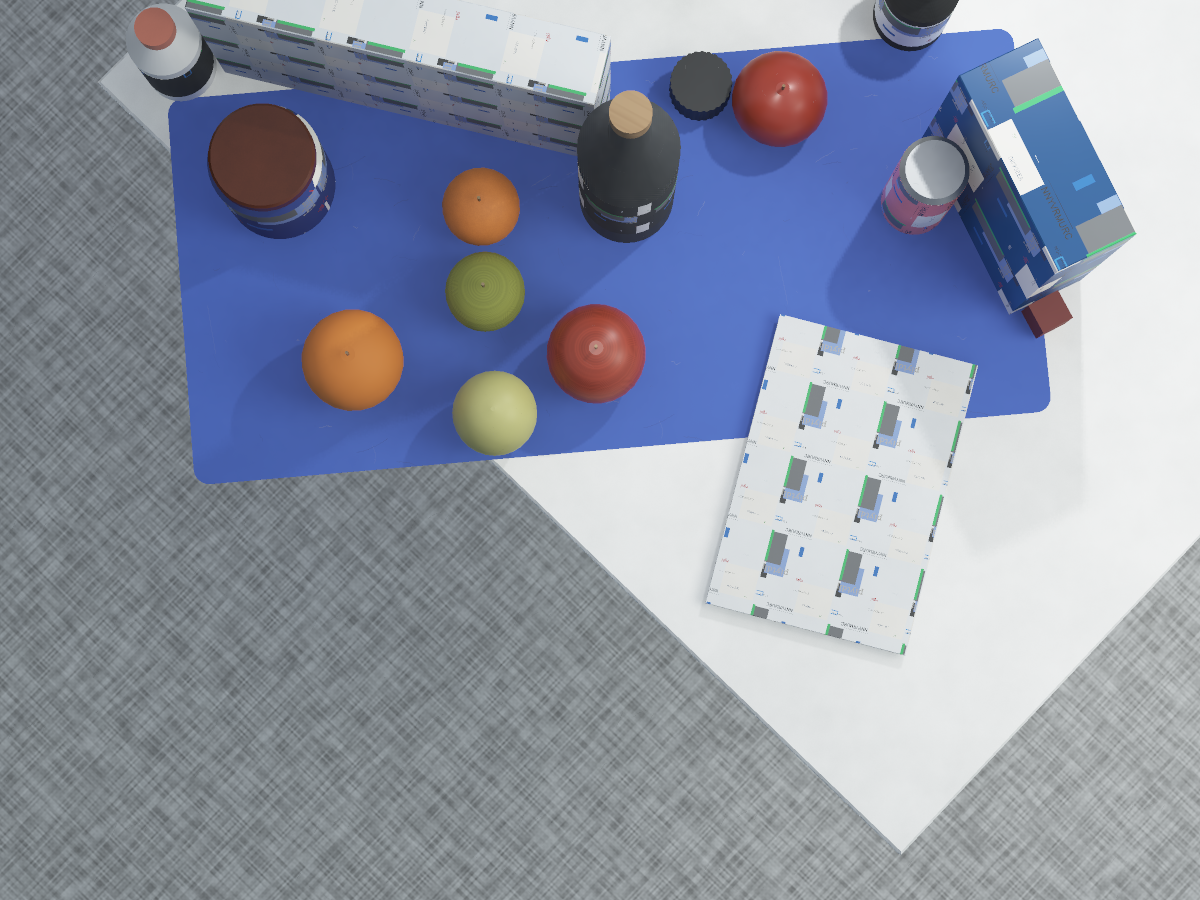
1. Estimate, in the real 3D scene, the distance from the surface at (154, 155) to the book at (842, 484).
Approx. 1.03 metres.
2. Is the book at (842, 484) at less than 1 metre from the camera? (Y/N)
N.
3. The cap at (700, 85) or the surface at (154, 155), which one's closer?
The cap at (700, 85).
